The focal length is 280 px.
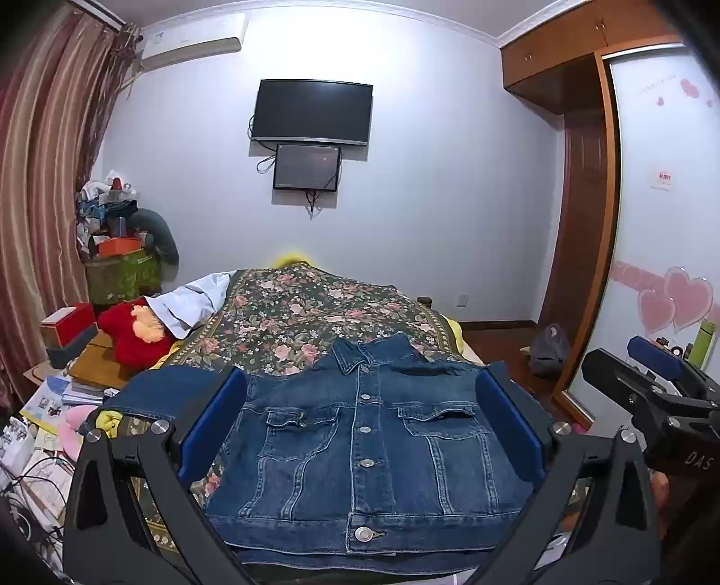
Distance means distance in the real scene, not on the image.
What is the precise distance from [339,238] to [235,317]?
1.141m

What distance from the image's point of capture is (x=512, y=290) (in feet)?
7.154

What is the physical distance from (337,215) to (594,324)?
5.538ft

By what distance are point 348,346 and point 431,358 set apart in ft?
0.670

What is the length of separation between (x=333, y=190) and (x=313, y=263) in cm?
51.3

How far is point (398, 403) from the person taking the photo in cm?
46.6

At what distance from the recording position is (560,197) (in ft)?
6.190

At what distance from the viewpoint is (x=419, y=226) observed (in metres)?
1.871

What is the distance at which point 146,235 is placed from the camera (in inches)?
53.16

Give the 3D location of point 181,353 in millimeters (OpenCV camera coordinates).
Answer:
(-421, 150, 541)

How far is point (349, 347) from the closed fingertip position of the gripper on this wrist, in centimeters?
53.1

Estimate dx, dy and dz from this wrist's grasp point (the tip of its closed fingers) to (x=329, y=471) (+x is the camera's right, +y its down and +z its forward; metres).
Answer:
(-0.035, 0.172, 0.134)

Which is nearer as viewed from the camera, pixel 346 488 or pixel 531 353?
pixel 346 488

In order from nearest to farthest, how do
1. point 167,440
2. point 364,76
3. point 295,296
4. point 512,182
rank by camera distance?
1. point 167,440
2. point 295,296
3. point 364,76
4. point 512,182

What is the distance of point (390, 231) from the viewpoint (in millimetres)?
1855

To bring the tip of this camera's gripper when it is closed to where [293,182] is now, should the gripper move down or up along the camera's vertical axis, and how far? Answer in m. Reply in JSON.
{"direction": "up", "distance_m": 0.700}

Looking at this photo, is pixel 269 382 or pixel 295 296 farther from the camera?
pixel 295 296

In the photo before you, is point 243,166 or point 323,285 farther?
point 243,166

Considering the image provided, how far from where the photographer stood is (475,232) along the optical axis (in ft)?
6.407

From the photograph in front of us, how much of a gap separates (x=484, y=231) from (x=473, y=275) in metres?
0.355

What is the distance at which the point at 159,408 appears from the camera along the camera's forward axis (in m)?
0.356

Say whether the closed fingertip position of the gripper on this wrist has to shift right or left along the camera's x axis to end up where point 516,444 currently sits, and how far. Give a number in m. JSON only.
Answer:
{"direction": "right", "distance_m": 0.056}

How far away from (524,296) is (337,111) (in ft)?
7.127

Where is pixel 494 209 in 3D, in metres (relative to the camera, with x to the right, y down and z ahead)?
(1.047, -0.627, 1.913)

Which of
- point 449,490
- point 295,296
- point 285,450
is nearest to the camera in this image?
point 449,490

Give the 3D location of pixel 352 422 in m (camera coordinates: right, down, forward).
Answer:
(-0.013, 0.214, 0.410)

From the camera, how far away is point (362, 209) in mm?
1781
